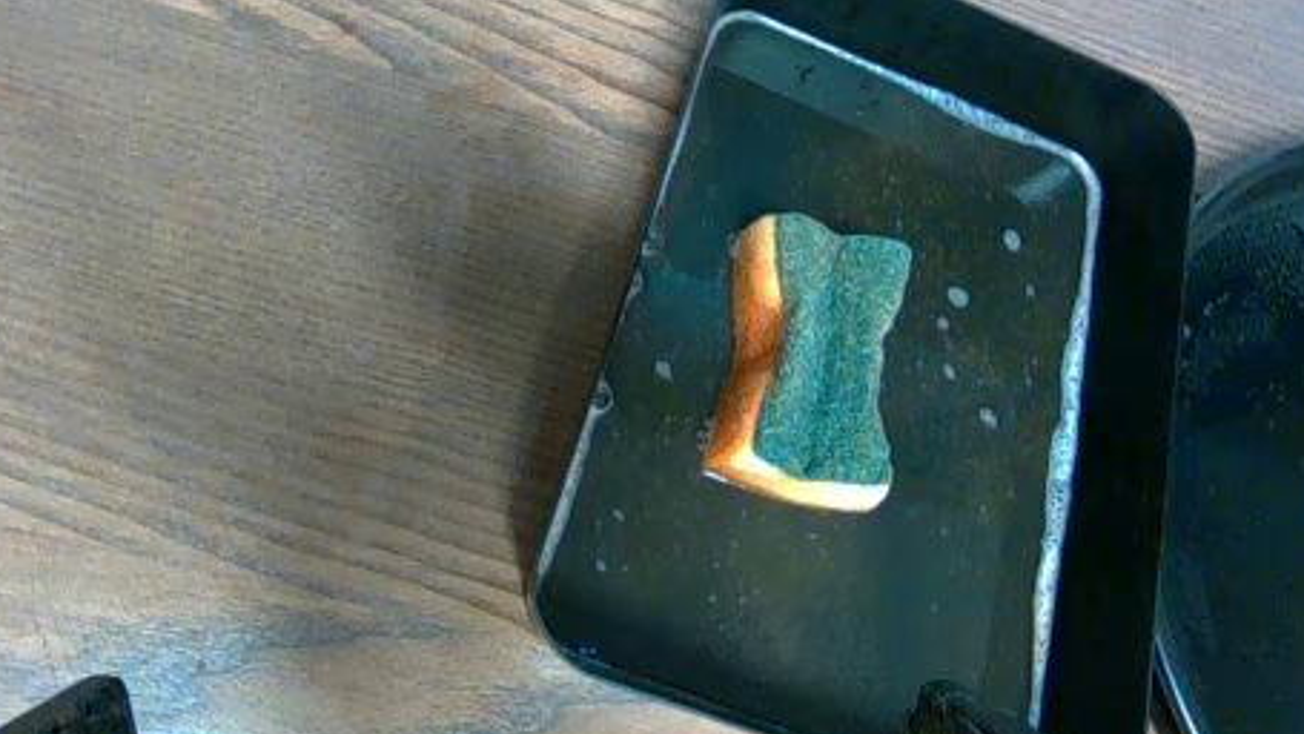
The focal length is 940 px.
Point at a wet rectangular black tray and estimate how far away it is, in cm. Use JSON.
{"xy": [892, 116], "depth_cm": 35.9}
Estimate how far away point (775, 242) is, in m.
0.302
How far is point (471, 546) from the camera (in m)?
0.284
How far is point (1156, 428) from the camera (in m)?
0.304
